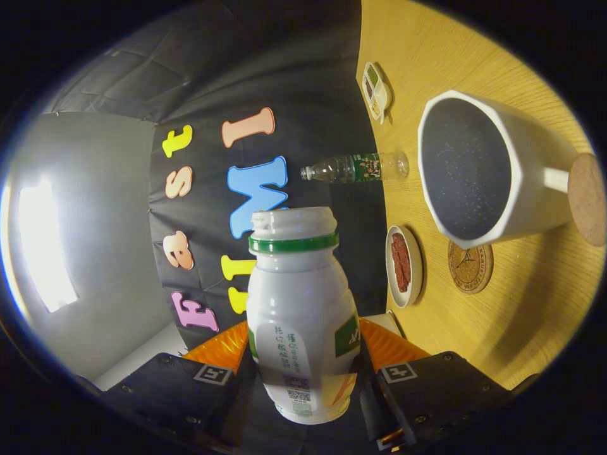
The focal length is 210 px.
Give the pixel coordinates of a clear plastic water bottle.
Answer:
(355, 168)

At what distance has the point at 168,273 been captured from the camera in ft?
2.945

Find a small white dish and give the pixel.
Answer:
[404, 266]

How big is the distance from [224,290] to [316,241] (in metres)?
0.906

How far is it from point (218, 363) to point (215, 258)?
833 millimetres

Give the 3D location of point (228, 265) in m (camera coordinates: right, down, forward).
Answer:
(-0.317, 0.179, 0.821)

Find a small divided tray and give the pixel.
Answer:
(376, 90)

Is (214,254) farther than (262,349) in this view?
Yes

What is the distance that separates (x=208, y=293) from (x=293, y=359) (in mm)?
954

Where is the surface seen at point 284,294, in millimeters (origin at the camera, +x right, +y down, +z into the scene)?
(-8, 30, 77)

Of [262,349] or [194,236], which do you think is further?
[194,236]

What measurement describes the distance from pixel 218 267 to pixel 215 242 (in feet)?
0.412

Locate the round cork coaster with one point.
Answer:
[470, 268]

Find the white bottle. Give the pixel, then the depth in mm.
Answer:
[301, 309], 75 mm

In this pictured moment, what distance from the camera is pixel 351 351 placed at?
0.268 ft

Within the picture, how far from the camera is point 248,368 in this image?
7.6 centimetres

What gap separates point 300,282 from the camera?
7.8cm

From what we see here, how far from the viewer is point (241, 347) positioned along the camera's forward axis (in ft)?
0.284

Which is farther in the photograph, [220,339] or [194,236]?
[194,236]

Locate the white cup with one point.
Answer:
(531, 170)

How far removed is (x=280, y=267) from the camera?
80 millimetres

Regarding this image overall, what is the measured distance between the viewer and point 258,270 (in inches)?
3.40

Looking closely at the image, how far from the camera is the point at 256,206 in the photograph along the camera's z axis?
0.761 metres
